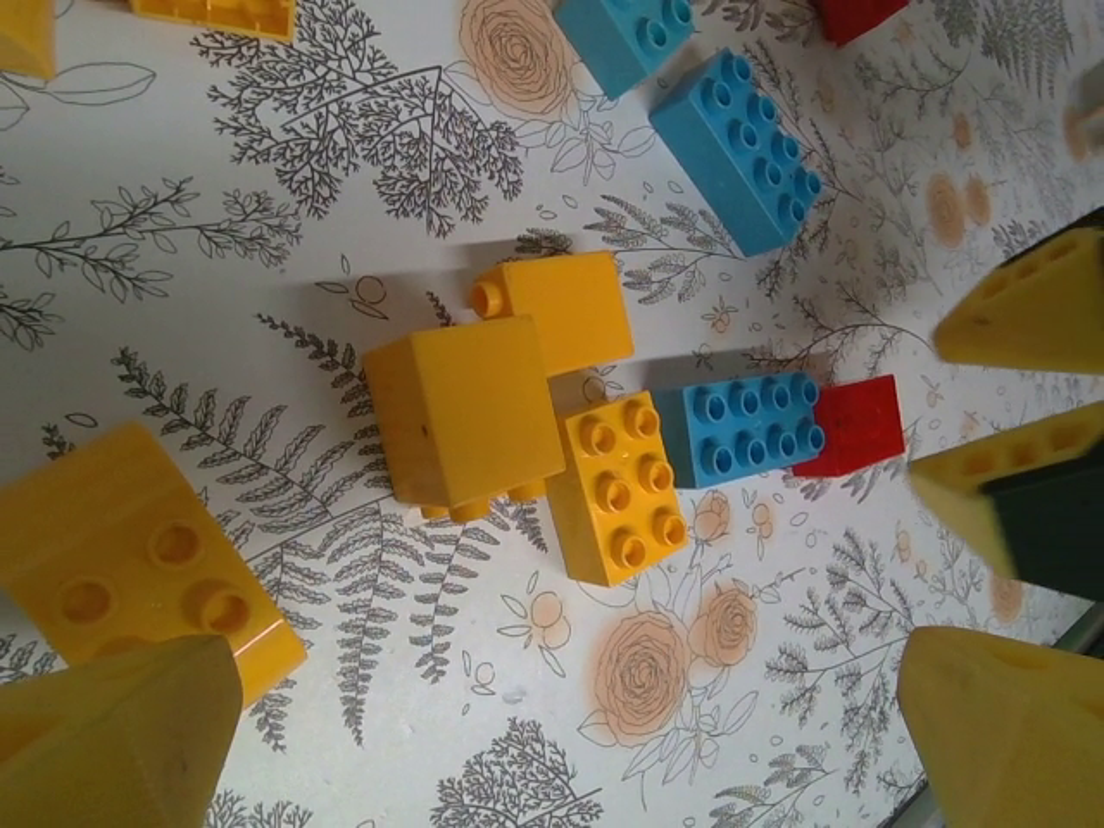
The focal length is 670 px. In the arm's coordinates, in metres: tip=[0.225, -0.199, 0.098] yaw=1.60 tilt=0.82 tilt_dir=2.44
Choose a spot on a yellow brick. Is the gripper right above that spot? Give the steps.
Yellow brick: at (614, 504)
Where the gripper would land: (364, 595)
Error right in the picture ≈ 0.062 m
Error up in the picture ≈ 0.021 m
Picture right, in the arm's axes = (cos(yaw), sin(yaw)) = (cos(1.60), sin(1.60)) = (-0.029, 1.000)
Picture up, in the arm's axes = (-sin(yaw), cos(yaw)) = (-1.000, -0.029)
Move = error right * picture right + error up * picture up = 0.062 * (-0.029, 1.000) + 0.021 * (-1.000, -0.029) = (-0.023, 0.061) m
Goal = tip + move = (0.225, -0.199) + (-0.023, 0.061) = (0.202, -0.138) m
Distance to move = sqrt((-0.023)^2 + 0.061^2) = 0.065 m
Lined up (within 0.02 m)? 0.065 >= 0.02, so no
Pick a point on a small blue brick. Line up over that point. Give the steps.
Small blue brick: at (718, 128)
Where the gripper would land: (364, 595)
Error right in the picture ≈ 0.106 m
Error up in the picture ≈ 0.143 m
Picture right, in the arm's axes = (cos(yaw), sin(yaw)) = (cos(1.60), sin(1.60)) = (-0.029, 1.000)
Picture up, in the arm's axes = (-sin(yaw), cos(yaw)) = (-1.000, -0.029)
Move = error right * picture right + error up * picture up = 0.106 * (-0.029, 1.000) + 0.143 * (-1.000, -0.029) = (-0.146, 0.102) m
Goal = tip + move = (0.225, -0.199) + (-0.146, 0.102) = (0.079, -0.097) m
Distance to move = sqrt((-0.146)^2 + 0.102^2) = 0.178 m
Lined up to begin with (within 0.02 m)? 0.178 >= 0.02, so no
